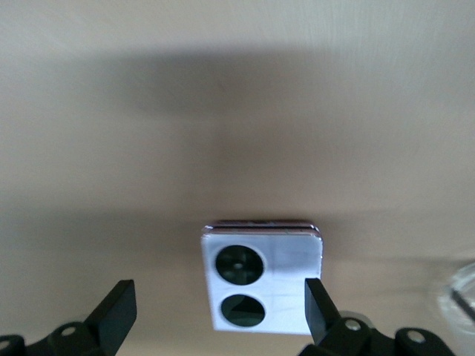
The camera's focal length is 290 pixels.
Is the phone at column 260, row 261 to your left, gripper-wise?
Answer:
No.
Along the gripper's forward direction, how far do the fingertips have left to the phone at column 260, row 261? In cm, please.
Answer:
1.9 cm.
